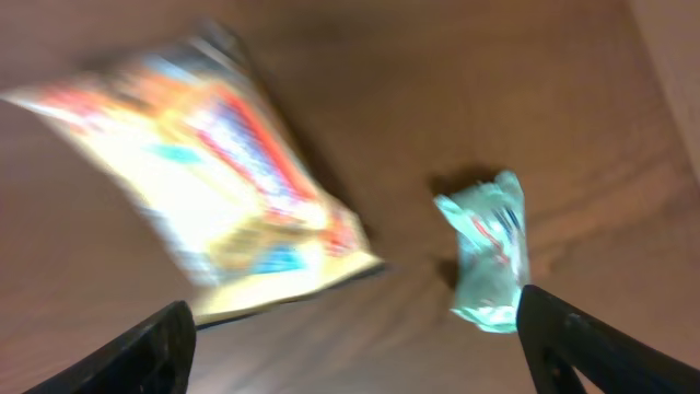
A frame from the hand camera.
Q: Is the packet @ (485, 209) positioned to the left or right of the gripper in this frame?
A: Right.
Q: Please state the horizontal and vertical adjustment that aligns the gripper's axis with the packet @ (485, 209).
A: 103 mm right, 49 mm down.
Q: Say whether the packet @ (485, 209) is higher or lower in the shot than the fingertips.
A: Higher.
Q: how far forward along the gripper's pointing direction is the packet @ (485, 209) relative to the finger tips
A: Roughly 166 mm.
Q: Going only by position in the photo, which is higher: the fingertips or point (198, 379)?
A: The fingertips.
